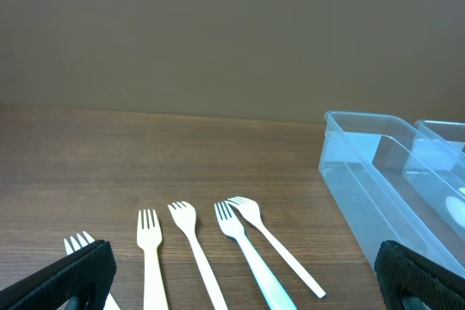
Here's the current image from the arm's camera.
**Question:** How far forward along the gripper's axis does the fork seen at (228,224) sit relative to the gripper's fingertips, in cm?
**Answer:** 19.5 centimetres

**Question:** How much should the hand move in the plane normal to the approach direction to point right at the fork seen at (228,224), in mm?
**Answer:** left 23 millimetres, down 150 millimetres

